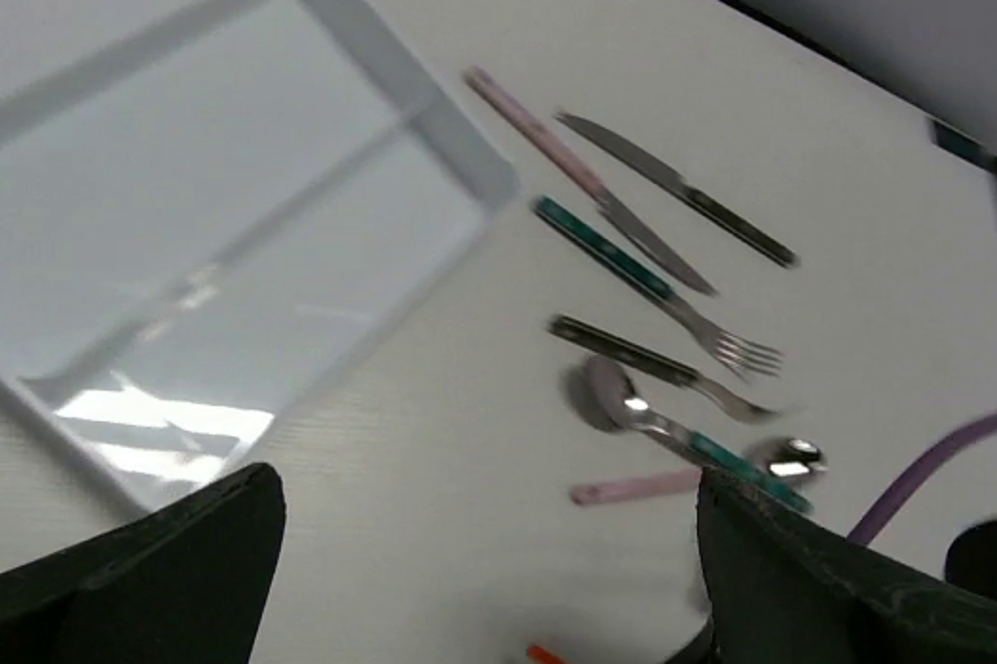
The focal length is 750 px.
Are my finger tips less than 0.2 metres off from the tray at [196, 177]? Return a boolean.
false
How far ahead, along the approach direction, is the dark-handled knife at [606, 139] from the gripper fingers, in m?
Approx. 0.396 metres.
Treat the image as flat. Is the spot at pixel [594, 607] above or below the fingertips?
In the image, the spot at pixel [594, 607] is below the fingertips.
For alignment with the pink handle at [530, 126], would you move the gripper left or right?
Right!
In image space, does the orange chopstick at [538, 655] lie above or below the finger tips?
In the photo, the orange chopstick at [538, 655] is below the finger tips.
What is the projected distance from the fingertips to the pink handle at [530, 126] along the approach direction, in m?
0.368 metres ahead.
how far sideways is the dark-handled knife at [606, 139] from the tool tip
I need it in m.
About 0.069 metres right.
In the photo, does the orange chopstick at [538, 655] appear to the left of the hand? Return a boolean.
false
